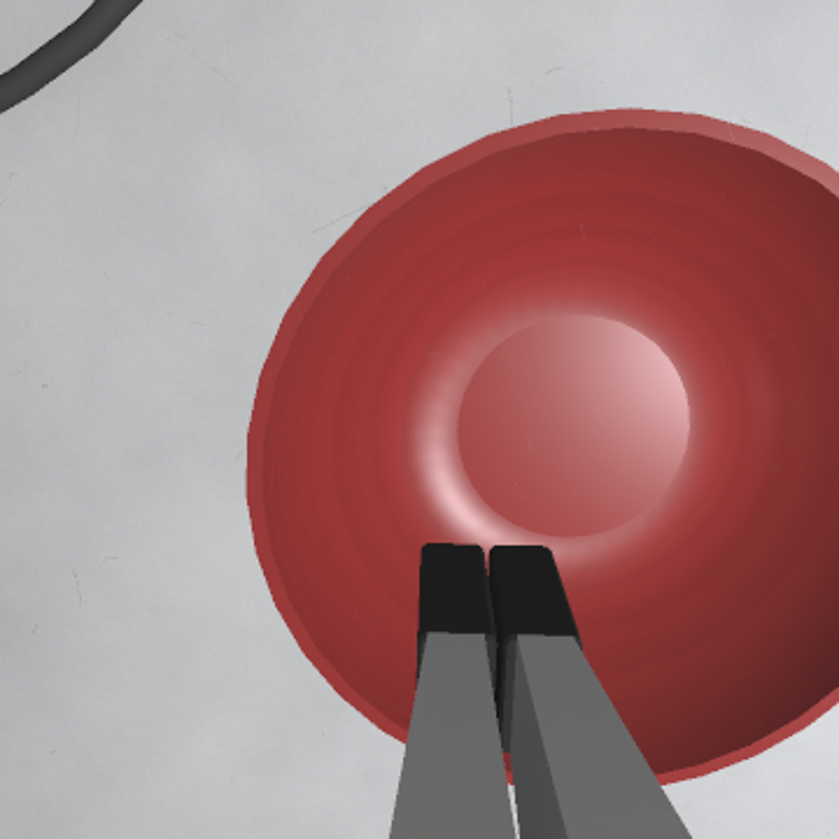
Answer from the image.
Q1. In this camera frame, is the bowl located at <621, 422> above or below where the gripper is pointing, i.e. should it move up or down?
A1. up

Q2. What planar move lines the claw up with the point at <674, 364>, no forward motion?
A2. right by 1.8 inches, then up by 1.0 inches

Q3. Lateral offset direction of the point at <819, 723> relative to the TCP: left or right?
A3. right

Q4. distance left right from fingers to the bowl located at <621, 422>?
A4. right by 1.4 inches

Q5. Horizontal alignment with the point at <29, 565> requires moving which way, left or right?
A5. left

Q6. Would the gripper still be short of the bowl located at <621, 422> after advancing 1.6 inches in the direction it points?
A6. yes

